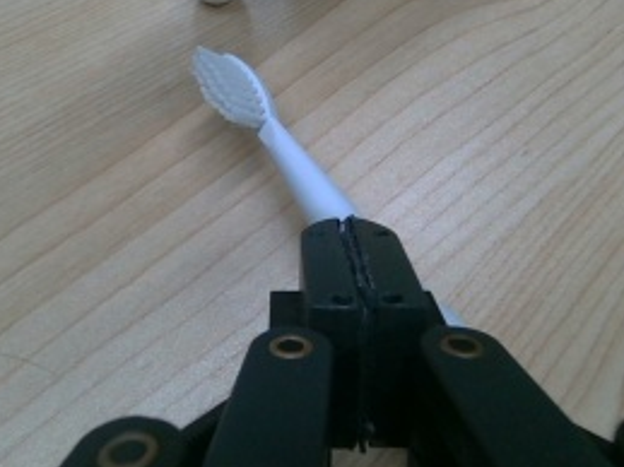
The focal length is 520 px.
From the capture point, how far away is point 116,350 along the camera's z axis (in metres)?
0.118

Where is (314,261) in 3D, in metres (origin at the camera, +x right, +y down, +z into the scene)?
(0.000, 0.005, 0.089)

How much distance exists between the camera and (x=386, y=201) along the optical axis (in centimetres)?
13.7

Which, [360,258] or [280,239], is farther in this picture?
[280,239]

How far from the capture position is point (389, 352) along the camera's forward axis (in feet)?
0.259

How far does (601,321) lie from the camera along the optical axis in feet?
0.418

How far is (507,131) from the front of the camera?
14.8 centimetres

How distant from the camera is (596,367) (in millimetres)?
123

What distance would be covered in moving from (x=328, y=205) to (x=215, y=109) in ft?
0.180

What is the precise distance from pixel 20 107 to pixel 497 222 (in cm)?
13.3

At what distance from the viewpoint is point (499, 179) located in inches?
5.56

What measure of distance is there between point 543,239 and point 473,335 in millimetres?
71

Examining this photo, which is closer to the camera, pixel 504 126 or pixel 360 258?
pixel 360 258

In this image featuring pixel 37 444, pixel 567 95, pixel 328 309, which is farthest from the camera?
pixel 567 95

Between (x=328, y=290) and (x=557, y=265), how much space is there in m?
0.078

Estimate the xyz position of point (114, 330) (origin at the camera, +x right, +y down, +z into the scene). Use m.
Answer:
(-0.046, 0.023, 0.120)

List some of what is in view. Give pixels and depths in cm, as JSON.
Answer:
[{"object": "toothbrush", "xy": [285, 150], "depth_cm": 13.3}]

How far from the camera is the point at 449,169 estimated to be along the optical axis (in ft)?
0.465
